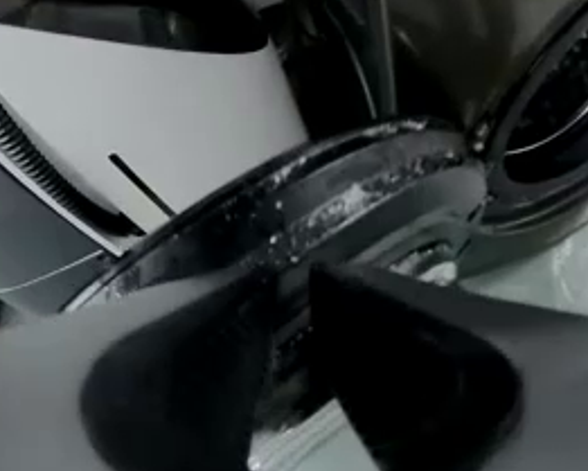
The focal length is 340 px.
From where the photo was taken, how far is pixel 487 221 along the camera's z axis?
1.656 ft

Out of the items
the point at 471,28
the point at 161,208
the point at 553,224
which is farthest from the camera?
the point at 553,224

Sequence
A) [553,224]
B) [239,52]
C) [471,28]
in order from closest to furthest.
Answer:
[471,28], [239,52], [553,224]

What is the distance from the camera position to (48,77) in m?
0.264

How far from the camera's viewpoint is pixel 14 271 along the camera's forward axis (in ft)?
1.567

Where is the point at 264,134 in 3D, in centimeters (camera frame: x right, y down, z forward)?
(-4.0, -13.6, 45.0)

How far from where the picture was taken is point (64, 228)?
420mm

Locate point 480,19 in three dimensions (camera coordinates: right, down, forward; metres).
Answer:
(0.146, -0.149, 0.199)

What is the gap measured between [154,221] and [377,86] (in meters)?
0.355

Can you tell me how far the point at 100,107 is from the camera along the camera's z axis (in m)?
0.313

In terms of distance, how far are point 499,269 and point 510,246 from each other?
0.357 ft

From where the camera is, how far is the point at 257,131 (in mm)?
443

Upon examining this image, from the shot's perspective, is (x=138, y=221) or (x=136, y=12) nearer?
(x=136, y=12)

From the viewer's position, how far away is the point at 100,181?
1.256 feet

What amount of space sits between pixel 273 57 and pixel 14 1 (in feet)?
1.138

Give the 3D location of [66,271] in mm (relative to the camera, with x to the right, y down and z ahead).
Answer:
(-356, 80, 504)

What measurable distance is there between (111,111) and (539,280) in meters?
0.862

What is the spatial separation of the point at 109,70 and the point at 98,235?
0.247 metres

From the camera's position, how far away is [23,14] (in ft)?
0.689

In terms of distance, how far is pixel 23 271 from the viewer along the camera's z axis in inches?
18.97

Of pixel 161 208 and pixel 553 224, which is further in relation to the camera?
pixel 553 224

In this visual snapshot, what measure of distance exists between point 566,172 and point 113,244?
72.6 cm
